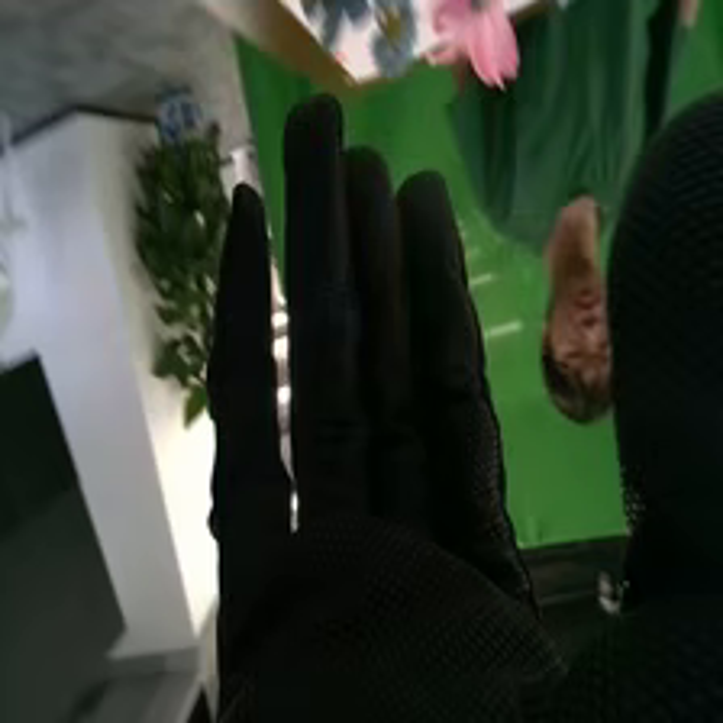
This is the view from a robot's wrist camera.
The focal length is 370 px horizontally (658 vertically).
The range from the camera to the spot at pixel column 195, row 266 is 264 centimetres.
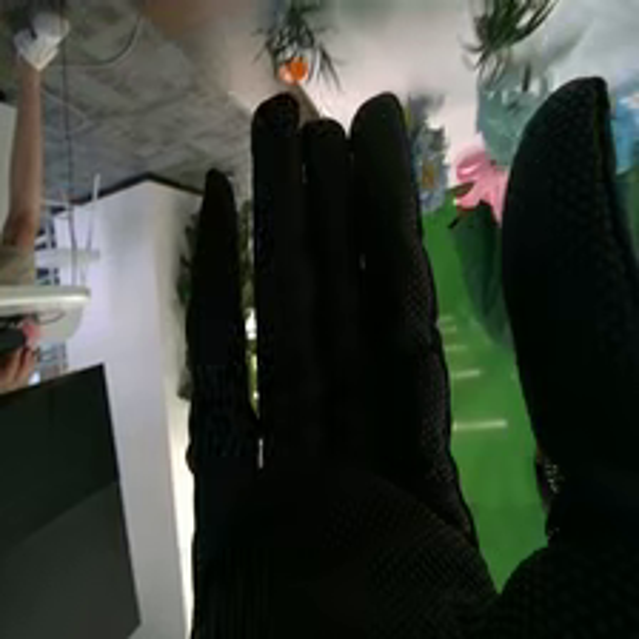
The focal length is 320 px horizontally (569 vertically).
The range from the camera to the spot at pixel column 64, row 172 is 200 centimetres.
